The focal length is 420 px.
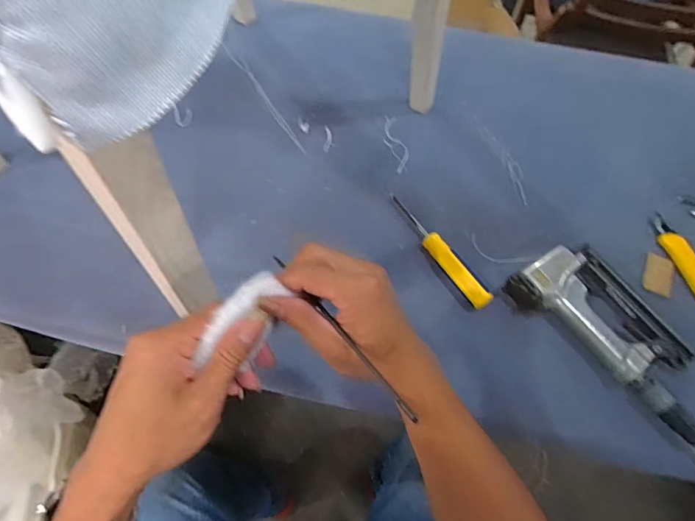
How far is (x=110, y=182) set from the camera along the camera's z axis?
0.842 ft

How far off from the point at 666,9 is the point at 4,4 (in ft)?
6.126

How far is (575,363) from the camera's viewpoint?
485mm

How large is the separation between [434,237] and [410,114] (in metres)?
0.272

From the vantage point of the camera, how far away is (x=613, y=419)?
469mm

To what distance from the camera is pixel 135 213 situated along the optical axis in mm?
285

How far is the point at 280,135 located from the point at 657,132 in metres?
0.629

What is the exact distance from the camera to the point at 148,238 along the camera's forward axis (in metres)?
0.308

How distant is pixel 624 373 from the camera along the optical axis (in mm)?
469

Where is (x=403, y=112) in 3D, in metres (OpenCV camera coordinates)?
(0.096, -0.254, 0.720)

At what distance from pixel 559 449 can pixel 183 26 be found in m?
0.541

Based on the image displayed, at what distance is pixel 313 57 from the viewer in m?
0.803

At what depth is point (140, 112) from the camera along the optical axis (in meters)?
0.222

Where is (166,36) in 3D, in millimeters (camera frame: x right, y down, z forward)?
(-87, -109, 211)

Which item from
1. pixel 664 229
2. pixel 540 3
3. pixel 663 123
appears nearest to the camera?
pixel 664 229

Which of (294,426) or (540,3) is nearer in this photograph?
(294,426)

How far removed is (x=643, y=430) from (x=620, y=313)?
135 millimetres

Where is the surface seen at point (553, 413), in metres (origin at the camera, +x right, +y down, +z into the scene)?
(0.244, 0.181, 0.489)

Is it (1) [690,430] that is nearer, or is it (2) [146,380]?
(2) [146,380]

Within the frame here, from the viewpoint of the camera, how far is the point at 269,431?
1141 millimetres

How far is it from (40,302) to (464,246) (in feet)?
1.751

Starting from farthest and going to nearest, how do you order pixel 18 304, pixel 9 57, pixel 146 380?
1. pixel 18 304
2. pixel 146 380
3. pixel 9 57
